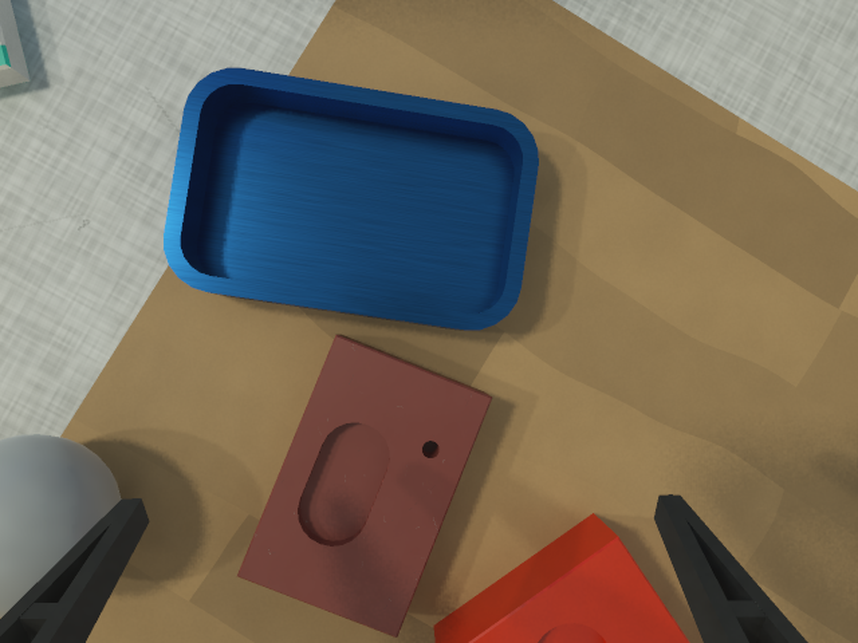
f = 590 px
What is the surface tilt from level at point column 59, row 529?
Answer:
50 deg.
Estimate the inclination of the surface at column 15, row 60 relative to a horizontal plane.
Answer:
89 deg.
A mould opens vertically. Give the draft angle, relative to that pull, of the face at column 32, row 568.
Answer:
53 deg.
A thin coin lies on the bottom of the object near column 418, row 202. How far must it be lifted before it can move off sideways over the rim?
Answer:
0.013 m.
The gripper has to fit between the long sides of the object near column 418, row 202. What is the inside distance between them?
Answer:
0.051 m.
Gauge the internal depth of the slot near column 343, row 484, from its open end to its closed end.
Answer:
0.004 m.
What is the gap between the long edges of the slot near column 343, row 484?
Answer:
0.019 m.
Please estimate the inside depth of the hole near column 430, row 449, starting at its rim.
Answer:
0.008 m.
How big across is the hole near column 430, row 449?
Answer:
0.005 m.
